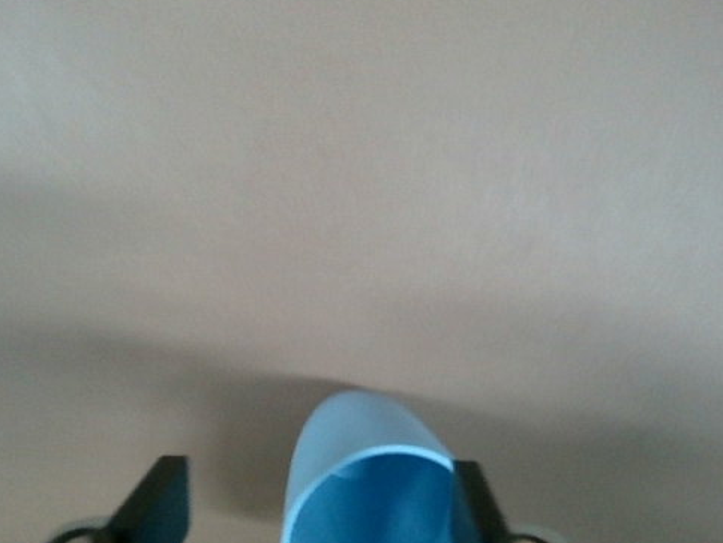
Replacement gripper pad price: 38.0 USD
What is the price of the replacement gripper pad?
38.0 USD
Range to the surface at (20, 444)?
29.0 cm
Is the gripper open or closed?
Partly open
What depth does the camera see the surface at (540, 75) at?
29.8 cm
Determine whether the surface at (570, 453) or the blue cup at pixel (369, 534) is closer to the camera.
The blue cup at pixel (369, 534)
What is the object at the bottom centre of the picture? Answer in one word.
Cup
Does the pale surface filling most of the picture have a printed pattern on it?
No, it looks plain, with only soft shadows across it.
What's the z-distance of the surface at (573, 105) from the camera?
30.2 cm
